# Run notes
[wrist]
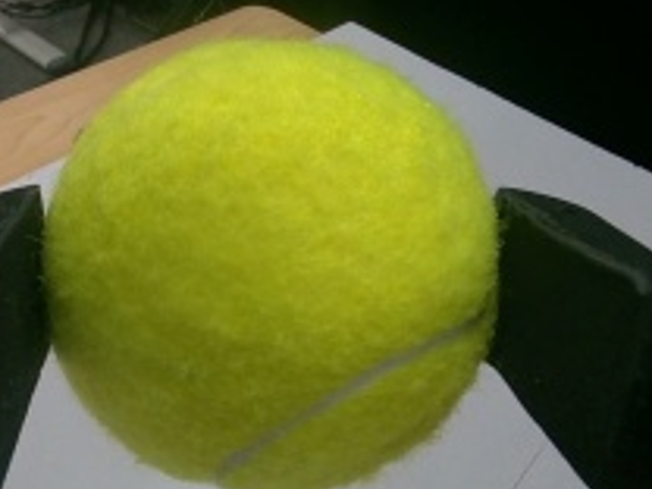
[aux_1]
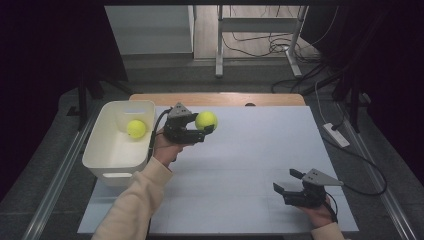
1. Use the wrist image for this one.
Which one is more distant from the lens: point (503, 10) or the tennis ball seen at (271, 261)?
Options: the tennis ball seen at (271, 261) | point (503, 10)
point (503, 10)
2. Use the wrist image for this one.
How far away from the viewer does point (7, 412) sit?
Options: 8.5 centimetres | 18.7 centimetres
8.5 centimetres
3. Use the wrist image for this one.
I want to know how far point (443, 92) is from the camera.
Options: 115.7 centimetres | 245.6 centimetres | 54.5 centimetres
54.5 centimetres
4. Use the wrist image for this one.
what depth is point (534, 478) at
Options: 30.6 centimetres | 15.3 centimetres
30.6 centimetres
